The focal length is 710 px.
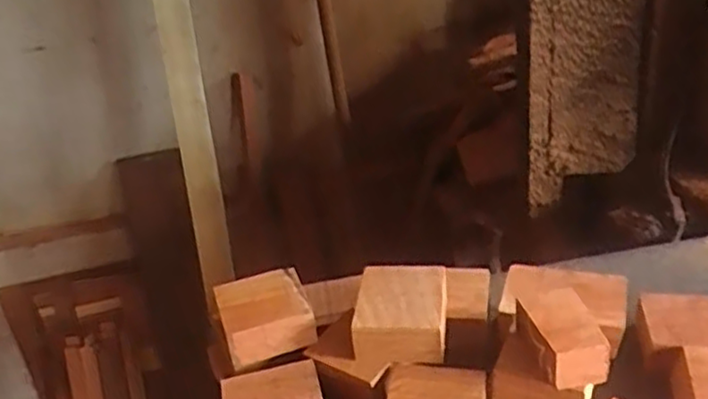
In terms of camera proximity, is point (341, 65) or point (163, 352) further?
point (163, 352)

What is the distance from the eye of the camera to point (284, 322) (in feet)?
1.462

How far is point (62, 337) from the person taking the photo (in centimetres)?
144.7

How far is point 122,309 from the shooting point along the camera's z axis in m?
1.488

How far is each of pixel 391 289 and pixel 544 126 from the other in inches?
16.36

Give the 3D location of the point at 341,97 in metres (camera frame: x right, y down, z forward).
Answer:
(-0.025, -0.194, 1.354)

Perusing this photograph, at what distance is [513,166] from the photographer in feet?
3.578

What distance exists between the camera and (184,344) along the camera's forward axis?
57.71 inches

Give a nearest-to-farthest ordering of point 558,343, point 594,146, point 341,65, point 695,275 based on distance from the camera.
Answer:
point 558,343
point 695,275
point 594,146
point 341,65

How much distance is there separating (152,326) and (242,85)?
54.3 centimetres

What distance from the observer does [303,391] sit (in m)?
0.425

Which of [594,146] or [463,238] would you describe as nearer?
[594,146]

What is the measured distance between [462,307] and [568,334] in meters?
0.083

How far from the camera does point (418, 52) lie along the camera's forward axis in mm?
1319

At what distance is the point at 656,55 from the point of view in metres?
0.771

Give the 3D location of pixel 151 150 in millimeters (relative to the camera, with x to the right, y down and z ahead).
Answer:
(-405, -97, 1413)

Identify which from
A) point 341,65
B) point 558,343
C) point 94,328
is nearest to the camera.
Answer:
point 558,343

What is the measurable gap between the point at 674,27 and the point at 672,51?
2.8 cm

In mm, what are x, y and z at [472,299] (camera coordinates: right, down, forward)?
(80, 67, 477)

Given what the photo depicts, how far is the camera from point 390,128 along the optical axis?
4.427ft

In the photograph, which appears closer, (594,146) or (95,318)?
(594,146)

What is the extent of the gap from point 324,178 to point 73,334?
595mm

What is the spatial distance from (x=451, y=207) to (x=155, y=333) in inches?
26.35
